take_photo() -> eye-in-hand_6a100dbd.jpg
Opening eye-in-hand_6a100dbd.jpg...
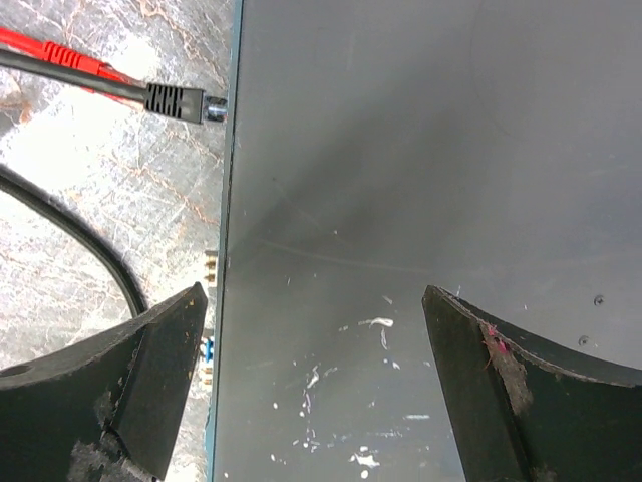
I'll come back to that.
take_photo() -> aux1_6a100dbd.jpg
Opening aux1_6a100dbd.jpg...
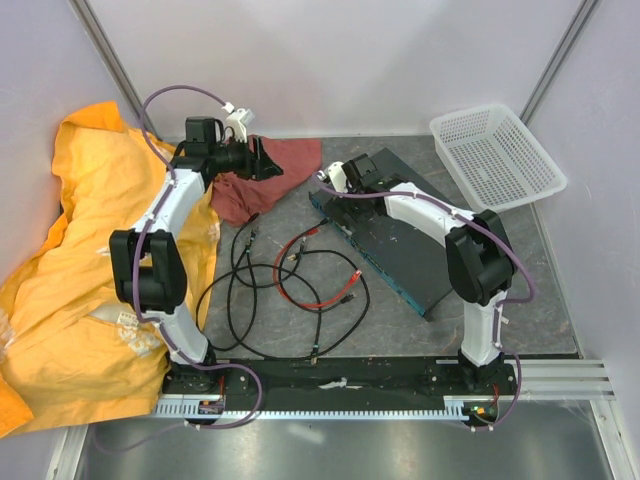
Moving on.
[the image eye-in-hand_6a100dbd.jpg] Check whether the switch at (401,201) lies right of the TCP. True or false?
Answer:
true
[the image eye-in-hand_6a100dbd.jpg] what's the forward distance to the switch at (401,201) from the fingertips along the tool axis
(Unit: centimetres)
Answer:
about 4.1 centimetres
